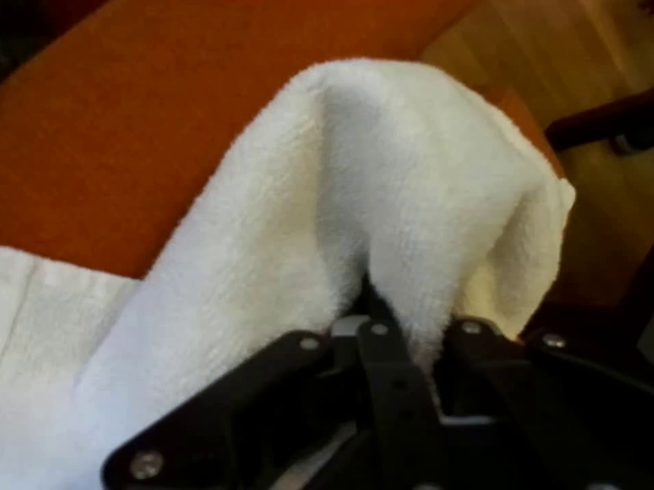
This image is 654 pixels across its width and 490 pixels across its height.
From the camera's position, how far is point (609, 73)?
128.4 cm

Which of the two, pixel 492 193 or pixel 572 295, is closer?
pixel 492 193

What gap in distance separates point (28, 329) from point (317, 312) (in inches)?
3.27

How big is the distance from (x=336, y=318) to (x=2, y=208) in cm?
10.2

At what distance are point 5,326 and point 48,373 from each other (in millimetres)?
18

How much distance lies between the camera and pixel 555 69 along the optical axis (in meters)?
1.215

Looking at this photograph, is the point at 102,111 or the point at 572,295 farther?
the point at 572,295

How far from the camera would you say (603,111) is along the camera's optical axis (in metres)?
1.049

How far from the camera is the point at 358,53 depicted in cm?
18.1

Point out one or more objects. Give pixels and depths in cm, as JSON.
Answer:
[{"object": "soft white towel", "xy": [252, 272], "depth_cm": 13.7}]

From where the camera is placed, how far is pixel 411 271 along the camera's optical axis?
0.134 meters

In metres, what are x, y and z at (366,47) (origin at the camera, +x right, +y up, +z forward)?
(0.014, 0.072, 0.182)

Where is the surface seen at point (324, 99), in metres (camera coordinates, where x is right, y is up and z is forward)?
(-0.001, 0.040, 0.138)

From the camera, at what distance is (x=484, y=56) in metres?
1.139

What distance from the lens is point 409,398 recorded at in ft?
0.310

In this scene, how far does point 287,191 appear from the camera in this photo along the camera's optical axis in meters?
0.140

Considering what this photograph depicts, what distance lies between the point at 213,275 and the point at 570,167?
1338 mm
